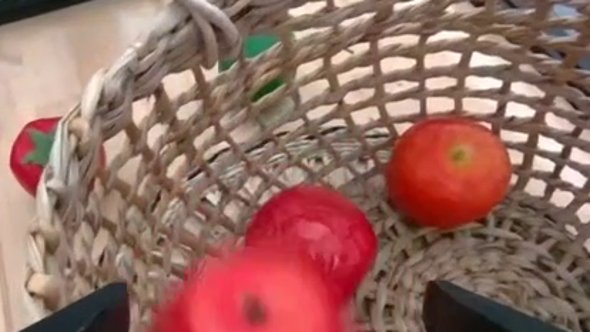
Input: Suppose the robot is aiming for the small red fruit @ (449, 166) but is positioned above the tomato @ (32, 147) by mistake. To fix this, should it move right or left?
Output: Right
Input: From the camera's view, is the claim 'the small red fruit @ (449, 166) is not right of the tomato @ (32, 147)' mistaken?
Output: Yes
